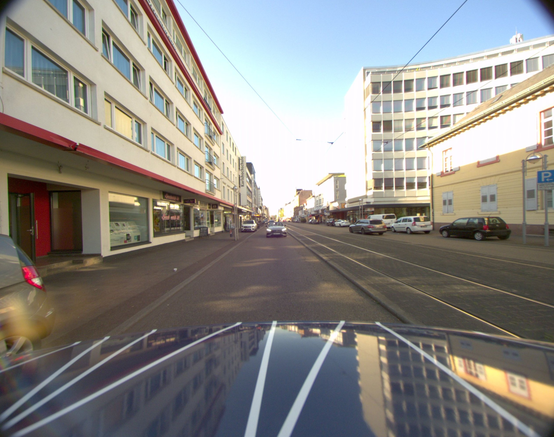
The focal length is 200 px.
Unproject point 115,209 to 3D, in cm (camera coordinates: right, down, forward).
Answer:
(-855, -49, 1048)

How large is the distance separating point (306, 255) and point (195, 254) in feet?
18.4

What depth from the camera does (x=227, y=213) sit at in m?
32.4

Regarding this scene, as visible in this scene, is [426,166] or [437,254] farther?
[426,166]

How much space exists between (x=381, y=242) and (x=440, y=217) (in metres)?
12.2

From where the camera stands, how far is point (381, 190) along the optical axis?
3352 centimetres

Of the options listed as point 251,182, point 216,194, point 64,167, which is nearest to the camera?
point 64,167

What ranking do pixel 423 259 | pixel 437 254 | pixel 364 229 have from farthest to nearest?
pixel 364 229 > pixel 437 254 > pixel 423 259

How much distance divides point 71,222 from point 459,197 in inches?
1048

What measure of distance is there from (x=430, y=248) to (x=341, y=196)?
45.4 metres

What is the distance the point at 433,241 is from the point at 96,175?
715 inches

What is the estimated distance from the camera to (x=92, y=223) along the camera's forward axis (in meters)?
7.45

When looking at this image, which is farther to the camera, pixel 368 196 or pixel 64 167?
pixel 368 196

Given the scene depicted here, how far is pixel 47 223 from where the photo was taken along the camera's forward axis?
7.49m

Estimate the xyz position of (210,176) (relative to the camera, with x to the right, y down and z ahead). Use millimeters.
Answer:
(-7499, -4667, 22400)

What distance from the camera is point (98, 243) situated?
7.47 metres

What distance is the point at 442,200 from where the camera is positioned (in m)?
19.6

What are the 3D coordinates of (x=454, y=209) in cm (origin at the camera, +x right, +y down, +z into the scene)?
(1608, -81, 1841)

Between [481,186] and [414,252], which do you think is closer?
[414,252]

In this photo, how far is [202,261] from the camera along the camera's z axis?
27.7ft

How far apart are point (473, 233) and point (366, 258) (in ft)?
32.3

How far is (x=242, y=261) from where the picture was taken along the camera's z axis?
8.22 meters

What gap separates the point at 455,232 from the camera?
537 inches
